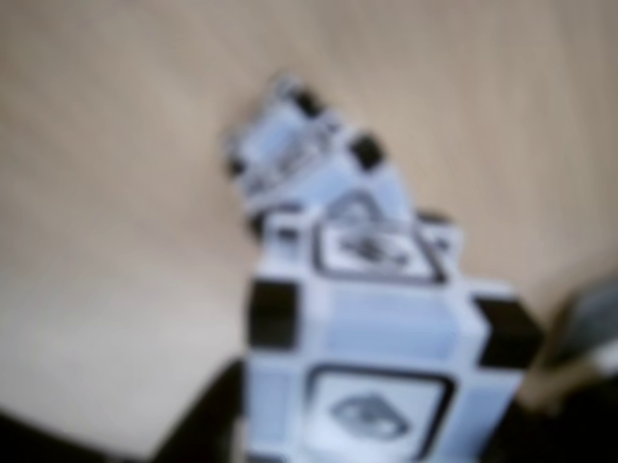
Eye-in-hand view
**What's the camera depth reading for the point at (423, 203) in centimetres?**
17.9 cm

**Is distance camera to the point at (354, 122) smaller than 10 cm? Write 1 for yes and 0 for no.**
0

**how far apart the point at (423, 203) and the point at (354, 122)
Report lengths in centimetres.**
7.8 cm

